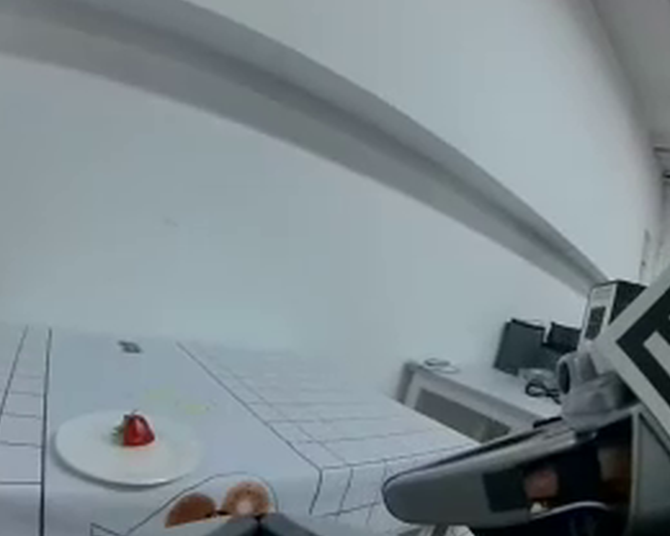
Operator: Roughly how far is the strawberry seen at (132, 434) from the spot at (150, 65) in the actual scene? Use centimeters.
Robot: 69.4 centimeters
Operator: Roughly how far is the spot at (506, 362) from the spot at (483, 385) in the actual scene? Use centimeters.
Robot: 52.7 centimeters
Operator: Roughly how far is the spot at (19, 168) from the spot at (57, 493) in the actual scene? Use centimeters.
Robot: 60.8 centimeters
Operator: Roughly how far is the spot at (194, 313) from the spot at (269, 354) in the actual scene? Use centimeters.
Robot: 20.7 centimeters
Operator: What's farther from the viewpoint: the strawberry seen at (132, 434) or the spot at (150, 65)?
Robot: The spot at (150, 65)
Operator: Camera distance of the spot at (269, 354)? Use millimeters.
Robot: 897 millimeters
